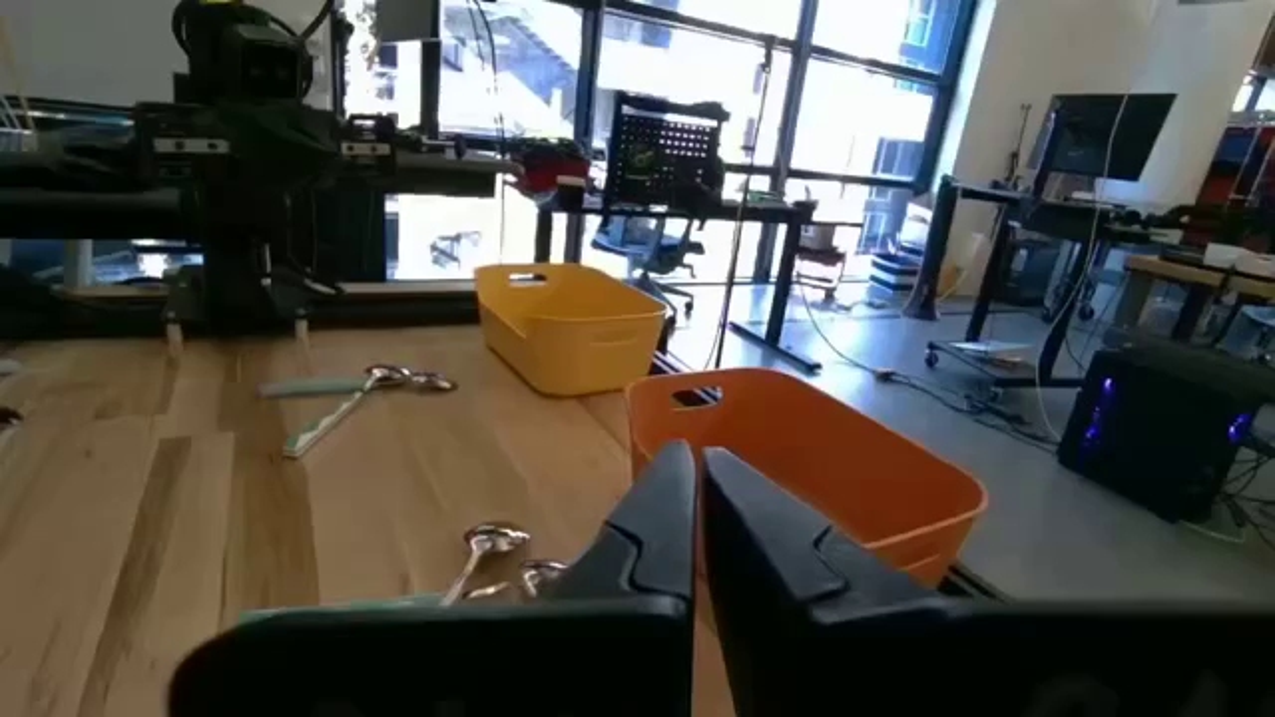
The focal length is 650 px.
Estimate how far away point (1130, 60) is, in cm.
501.9
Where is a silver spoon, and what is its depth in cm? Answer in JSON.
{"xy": [499, 538], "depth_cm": 38.1}
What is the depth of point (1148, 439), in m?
2.363
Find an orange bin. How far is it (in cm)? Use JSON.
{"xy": [897, 496], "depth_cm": 40.1}
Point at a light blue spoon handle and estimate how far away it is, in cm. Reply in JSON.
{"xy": [307, 387], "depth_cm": 54.1}
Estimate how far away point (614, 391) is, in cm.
62.1
